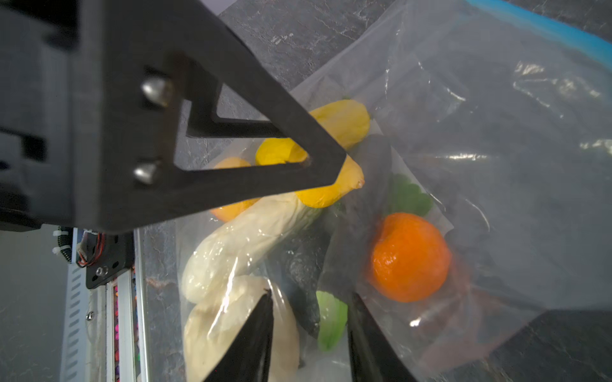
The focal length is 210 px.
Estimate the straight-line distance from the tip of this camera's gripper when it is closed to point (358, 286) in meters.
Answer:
0.061

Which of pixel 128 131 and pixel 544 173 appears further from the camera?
pixel 544 173

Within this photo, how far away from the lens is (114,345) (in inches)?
9.91

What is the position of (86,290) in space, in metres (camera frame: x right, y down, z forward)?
(-0.298, 0.134, 0.287)

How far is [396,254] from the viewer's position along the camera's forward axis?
135 millimetres

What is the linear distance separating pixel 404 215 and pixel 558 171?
0.427 ft

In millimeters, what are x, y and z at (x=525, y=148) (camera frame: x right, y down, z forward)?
(180, -27, 179)

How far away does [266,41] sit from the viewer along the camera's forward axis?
329 millimetres

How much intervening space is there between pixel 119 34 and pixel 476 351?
235 mm

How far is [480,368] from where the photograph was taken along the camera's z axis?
148mm

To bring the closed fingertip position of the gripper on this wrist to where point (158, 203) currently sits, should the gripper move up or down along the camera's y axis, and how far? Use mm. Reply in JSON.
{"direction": "up", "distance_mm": 45}

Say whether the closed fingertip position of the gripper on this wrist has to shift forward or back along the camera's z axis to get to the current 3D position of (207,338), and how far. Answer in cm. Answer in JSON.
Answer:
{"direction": "forward", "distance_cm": 3.9}

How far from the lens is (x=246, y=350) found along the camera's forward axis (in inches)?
2.45

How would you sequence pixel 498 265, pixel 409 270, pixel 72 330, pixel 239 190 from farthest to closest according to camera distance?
1. pixel 72 330
2. pixel 498 265
3. pixel 409 270
4. pixel 239 190

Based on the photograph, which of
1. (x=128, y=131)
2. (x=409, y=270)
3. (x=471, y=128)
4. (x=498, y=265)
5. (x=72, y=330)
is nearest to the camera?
(x=128, y=131)

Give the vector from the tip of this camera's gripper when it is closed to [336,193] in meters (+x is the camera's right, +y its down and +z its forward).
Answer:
(0.020, -0.044, 0.054)

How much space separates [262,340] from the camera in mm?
74

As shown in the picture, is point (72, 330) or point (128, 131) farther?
point (72, 330)

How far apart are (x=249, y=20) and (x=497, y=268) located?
1.458 ft

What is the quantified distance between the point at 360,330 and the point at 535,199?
7.41 inches

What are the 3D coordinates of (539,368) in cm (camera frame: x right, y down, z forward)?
(14.9, 11.3, 13.9)

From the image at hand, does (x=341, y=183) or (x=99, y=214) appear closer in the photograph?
(x=99, y=214)

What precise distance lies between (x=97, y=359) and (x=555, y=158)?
498 millimetres

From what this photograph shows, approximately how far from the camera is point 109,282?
0.925ft

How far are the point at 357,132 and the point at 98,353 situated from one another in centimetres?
37.6

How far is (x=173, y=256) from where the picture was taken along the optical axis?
10.25 inches

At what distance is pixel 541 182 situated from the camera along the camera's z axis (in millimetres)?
169
